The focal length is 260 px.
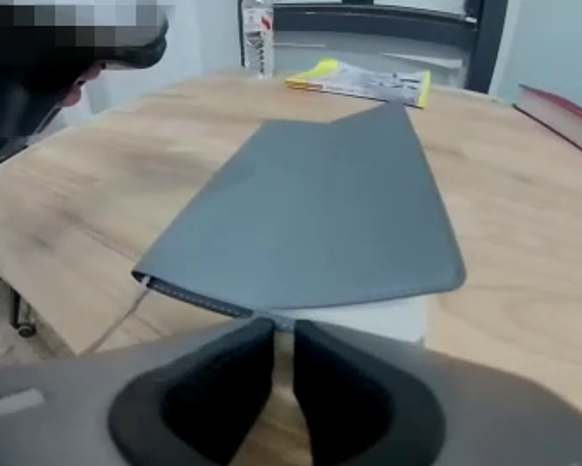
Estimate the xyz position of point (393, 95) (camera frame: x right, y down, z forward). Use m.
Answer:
(0.182, -0.235, 0.397)

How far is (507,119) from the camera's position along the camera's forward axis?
14.47 inches

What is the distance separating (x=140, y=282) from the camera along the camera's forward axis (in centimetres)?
14.3

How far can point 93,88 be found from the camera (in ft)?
3.67

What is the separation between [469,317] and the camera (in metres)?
0.13

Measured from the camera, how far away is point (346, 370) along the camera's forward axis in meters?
0.08

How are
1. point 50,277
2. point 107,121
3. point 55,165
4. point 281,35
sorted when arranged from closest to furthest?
point 50,277, point 55,165, point 107,121, point 281,35

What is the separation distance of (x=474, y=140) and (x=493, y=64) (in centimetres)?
69.5

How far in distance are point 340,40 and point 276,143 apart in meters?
0.91

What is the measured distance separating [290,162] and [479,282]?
0.533ft

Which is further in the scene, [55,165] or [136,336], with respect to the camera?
[55,165]

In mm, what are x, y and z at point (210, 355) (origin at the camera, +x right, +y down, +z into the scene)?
(-25, 40, 79)

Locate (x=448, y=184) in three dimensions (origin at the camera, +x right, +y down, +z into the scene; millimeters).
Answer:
(144, -40, 214)

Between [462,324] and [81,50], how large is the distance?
23.3 cm

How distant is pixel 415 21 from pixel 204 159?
3.038ft

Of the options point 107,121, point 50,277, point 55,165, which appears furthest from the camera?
point 107,121

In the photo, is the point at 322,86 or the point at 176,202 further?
the point at 322,86

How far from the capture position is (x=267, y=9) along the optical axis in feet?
1.41

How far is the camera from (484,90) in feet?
2.28

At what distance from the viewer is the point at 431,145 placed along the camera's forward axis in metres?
0.27

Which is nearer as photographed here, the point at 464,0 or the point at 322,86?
the point at 322,86

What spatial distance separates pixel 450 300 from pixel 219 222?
5.68 inches

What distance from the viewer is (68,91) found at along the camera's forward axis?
0.335ft
